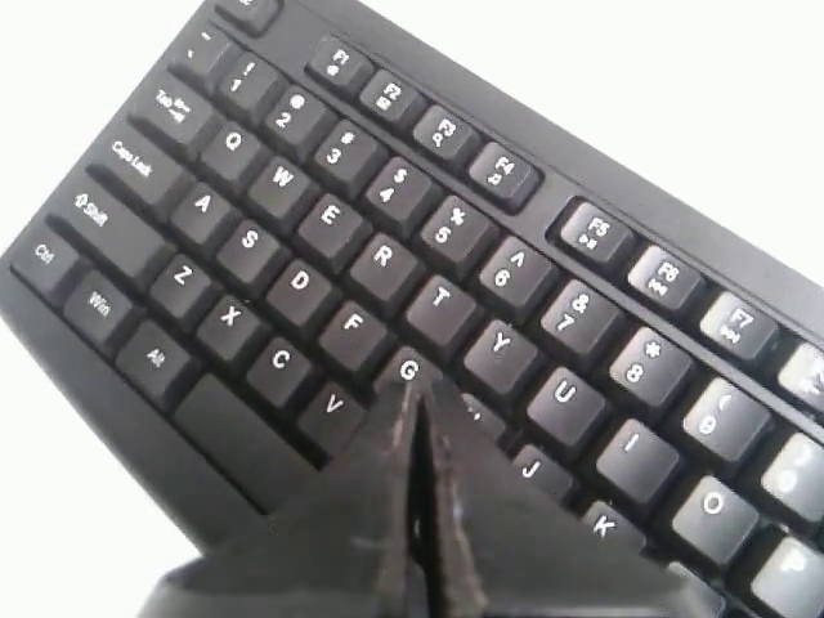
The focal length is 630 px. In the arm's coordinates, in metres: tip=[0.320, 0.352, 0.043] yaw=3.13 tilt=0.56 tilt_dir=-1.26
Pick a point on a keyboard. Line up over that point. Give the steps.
Keyboard: pixel (323, 219)
Where the gripper would land: (442, 446)
Error right in the picture ~ -0.033 m
Error up in the picture ~ 0.059 m
Picture right, in the arm's axes = (cos(yaw), sin(yaw)) = (cos(3.13), sin(3.13)) = (-1.000, 0.012)
Picture up, in the arm's axes = (-sin(yaw), cos(yaw)) = (-0.012, -1.000)
Move = error right * picture right + error up * picture up = -0.033 * (-1.000, 0.012) + 0.059 * (-0.012, -1.000) = (0.032, -0.059) m
Goal = tip + move = (0.320, 0.352) + (0.032, -0.059) = (0.352, 0.293) m
Length of the move = sqrt(0.032**2 + (-0.059)**2) = 0.067 m
Lined up already (within 0.02 m)? 0.067 >= 0.02, so no
